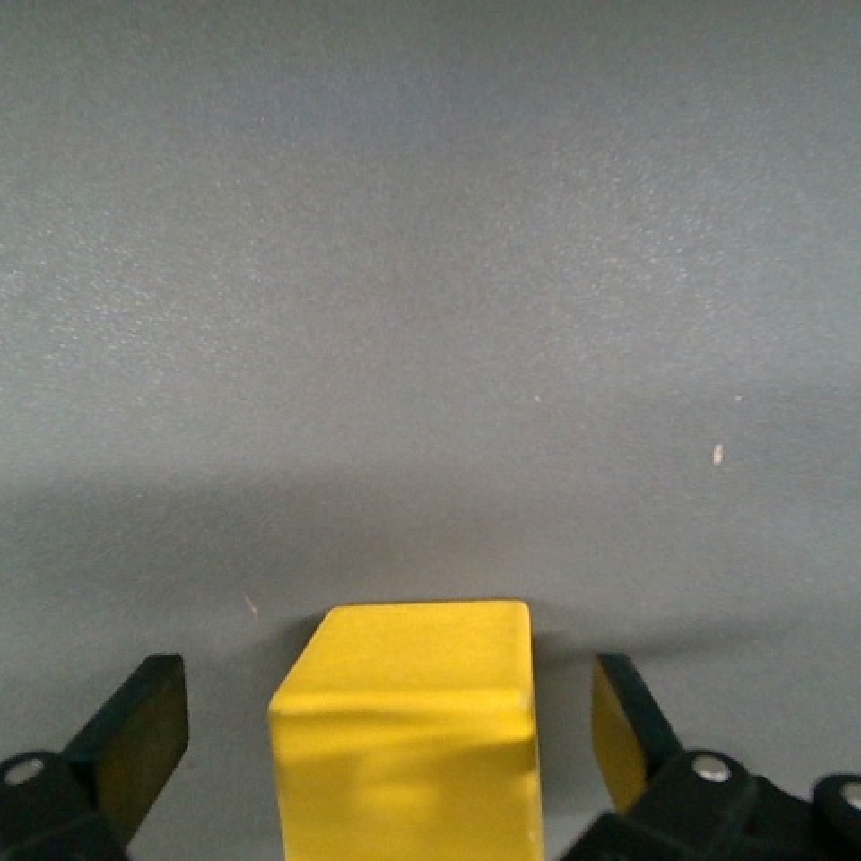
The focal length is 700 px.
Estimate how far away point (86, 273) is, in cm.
16.3
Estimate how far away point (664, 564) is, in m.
0.172
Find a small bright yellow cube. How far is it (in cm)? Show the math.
Position in the image: (402, 716)
Edges: (272, 739), (535, 729)
Size in pixels = √((535 - 272)² + (739 - 729)²) = 263 px
True size ≈ 4.8 cm
Depth = focal length · true size / size in pixels = 700 · 4.8 / 263 = 12.8 cm
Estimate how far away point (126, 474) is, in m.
0.168
